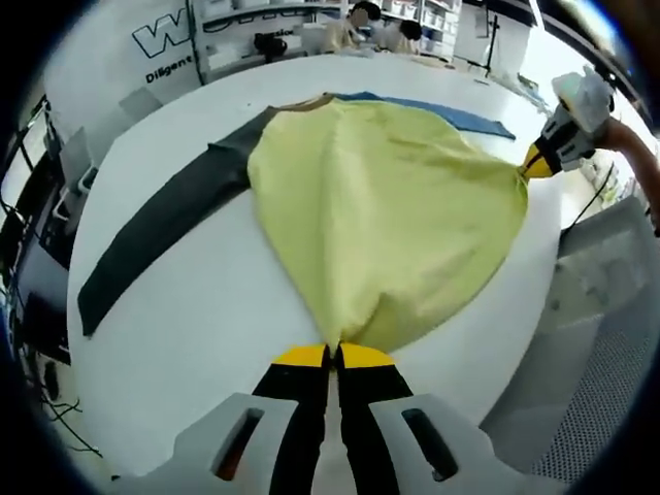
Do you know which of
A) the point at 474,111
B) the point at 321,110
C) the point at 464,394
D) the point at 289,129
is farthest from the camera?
the point at 474,111

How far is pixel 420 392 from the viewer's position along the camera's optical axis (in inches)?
4.61

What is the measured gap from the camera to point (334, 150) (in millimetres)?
225

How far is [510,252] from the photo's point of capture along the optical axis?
176mm

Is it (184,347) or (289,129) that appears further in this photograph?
(289,129)

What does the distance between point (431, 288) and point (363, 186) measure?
11.5 centimetres

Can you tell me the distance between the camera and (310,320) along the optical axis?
14.7cm

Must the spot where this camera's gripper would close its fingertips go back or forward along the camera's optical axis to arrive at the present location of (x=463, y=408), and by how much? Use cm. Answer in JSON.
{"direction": "back", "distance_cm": 1.9}

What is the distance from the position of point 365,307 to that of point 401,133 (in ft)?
0.791

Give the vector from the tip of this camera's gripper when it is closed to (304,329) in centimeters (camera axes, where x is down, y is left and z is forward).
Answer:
(0.7, 1.9, 1.9)

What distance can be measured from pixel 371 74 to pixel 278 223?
623mm

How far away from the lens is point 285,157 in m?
0.240

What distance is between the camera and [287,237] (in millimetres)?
178

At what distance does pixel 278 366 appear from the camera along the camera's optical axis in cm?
7.9

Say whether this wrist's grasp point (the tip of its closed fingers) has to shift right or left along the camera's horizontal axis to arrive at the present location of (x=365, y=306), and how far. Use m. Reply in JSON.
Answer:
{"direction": "right", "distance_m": 0.023}

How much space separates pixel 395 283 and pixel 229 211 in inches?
6.71

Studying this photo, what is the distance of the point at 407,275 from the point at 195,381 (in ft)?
0.601

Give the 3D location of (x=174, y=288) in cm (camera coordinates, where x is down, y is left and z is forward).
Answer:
(3.7, 14.5, 15.7)

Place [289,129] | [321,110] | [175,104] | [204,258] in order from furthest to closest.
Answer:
[175,104] > [321,110] > [289,129] > [204,258]

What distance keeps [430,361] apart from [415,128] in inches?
11.47

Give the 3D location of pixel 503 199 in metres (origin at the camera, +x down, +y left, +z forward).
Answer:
(-0.060, -0.215, 0.214)

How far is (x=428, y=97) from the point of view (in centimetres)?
41.0

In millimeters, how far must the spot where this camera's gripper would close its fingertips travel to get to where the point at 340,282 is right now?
36

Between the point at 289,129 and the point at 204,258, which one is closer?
the point at 204,258

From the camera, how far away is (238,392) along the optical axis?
0.380 ft

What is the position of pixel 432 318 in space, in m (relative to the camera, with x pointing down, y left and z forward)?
(0.052, -0.071, 0.144)
